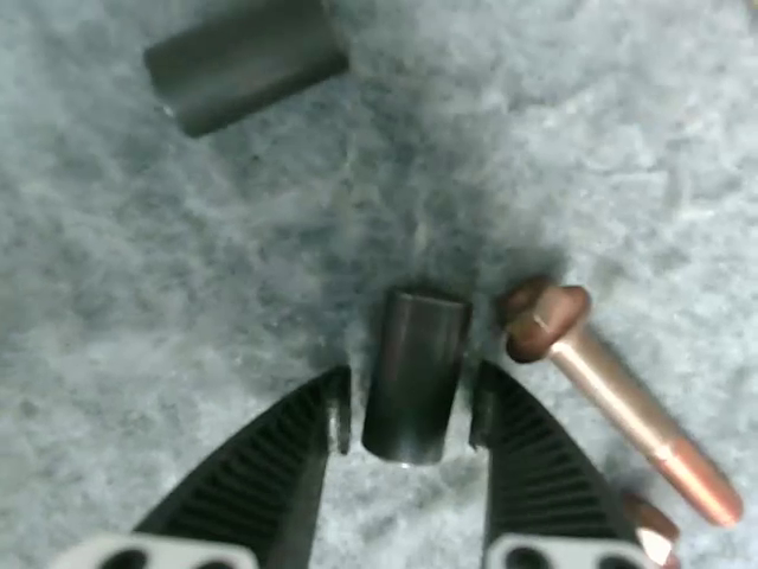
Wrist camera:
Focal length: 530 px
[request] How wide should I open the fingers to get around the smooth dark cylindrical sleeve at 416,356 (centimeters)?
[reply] About 2.0 cm.
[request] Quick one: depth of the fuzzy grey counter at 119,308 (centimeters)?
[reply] About 13.1 cm.
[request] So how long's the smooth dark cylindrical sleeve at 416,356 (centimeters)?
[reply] About 4.2 cm.
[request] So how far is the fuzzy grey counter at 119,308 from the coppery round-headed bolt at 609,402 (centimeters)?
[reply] About 12.2 cm.
